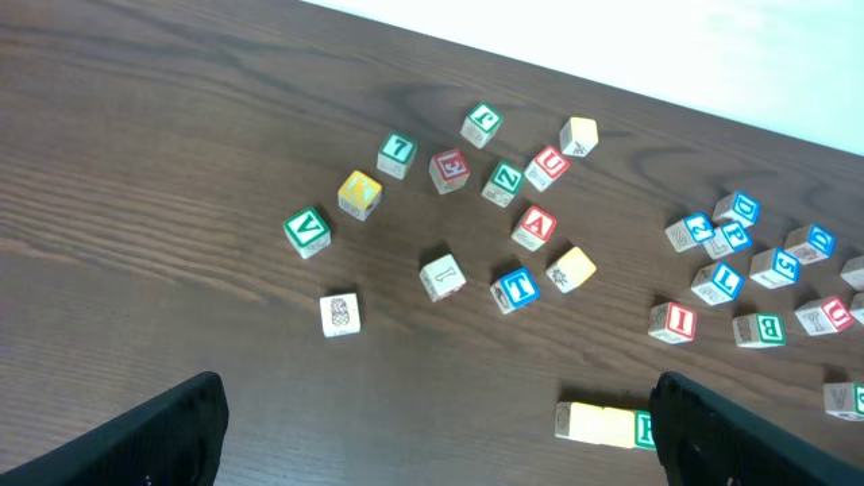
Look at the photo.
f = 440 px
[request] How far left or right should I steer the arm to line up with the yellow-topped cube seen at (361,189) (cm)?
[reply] My estimate is 6.9 cm to the left.
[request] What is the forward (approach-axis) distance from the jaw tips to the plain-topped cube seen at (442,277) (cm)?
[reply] About 27.0 cm.
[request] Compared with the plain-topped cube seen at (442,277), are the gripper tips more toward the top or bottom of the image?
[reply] The gripper tips are nearer the bottom of the image than the plain-topped cube seen at (442,277).
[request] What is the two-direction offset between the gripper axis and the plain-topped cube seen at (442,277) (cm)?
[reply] Move 0.6 cm to the right and 12.9 cm down.
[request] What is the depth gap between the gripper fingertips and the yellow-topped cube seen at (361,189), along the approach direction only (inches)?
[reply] About 12.6 in.
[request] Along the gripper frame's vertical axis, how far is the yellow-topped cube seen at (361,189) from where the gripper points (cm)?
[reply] Shift 6.3 cm down.
